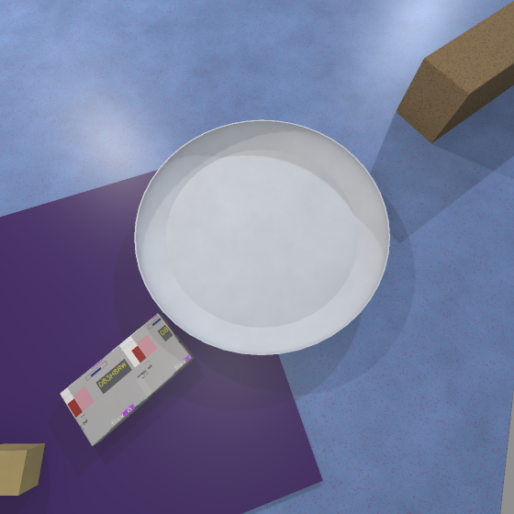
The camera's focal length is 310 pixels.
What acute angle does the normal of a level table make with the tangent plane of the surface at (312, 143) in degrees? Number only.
54

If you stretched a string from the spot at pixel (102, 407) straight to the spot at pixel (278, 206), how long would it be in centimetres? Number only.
25.7

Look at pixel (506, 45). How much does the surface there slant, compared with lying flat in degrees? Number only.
0

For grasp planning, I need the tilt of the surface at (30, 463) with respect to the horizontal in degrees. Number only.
90

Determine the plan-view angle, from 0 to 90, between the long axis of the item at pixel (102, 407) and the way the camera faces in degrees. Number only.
52

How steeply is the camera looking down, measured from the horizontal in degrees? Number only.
71

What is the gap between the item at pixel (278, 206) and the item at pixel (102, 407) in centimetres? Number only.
1.1

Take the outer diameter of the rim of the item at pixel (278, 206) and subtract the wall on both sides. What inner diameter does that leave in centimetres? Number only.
25.5

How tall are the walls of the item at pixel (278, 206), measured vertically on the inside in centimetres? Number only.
1.9

